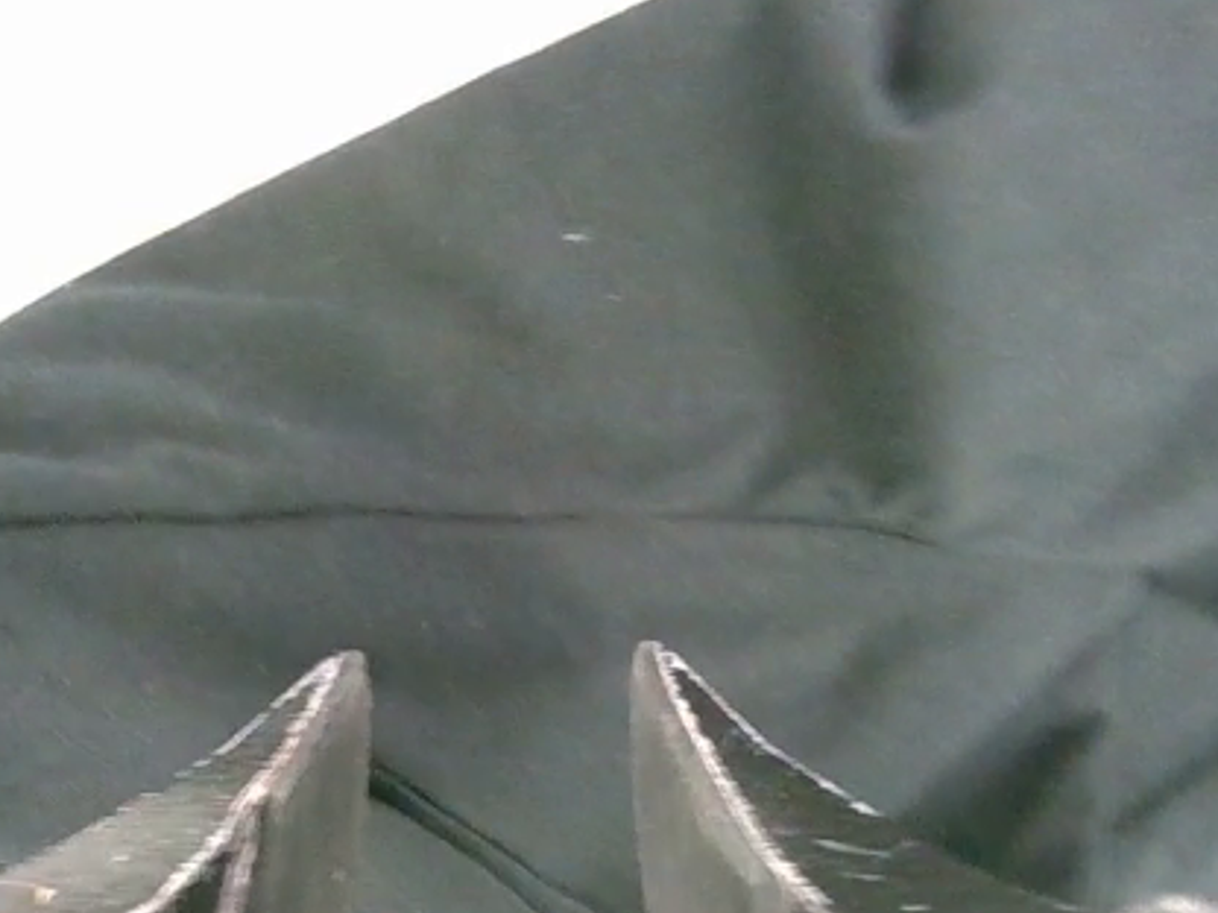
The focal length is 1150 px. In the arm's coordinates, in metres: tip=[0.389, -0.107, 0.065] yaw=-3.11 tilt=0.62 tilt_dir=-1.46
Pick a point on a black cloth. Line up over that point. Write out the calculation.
Black cloth: at (906, 329)
Spot straight below the gripper: (505, 629)
Error right in the image ≈ 0.054 m
Error up in the image ≈ 0.043 m
Image right, in the arm's axes = (cos(yaw), sin(yaw)) = (cos(-3.11), sin(-3.11)) = (-1.000, -0.032)
Image up, in the arm's axes = (-sin(yaw), cos(yaw)) = (0.032, -1.000)
Move = error right × image right + error up × image up = 0.054 × (-1.000, -0.032) + 0.043 × (0.032, -1.000) = (-0.053, -0.045) m
Goal = tip + move = (0.389, -0.107) + (-0.053, -0.045) = (0.336, -0.152) m
Distance to move = √((-0.053)² + (-0.045)²) = 0.070 m
Lined up already (within 0.02 m)? 0.070 ≥ 0.02, so no
